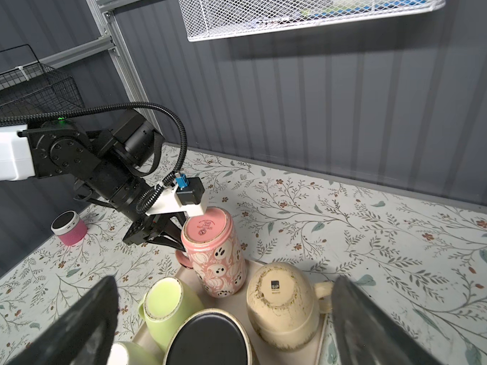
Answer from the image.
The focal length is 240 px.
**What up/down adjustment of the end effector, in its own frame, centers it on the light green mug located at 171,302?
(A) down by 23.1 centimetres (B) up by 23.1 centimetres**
A

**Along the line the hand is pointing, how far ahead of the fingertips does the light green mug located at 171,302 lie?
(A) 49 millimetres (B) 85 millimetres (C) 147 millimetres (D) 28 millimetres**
C

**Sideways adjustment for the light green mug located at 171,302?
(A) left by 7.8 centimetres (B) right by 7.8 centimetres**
A

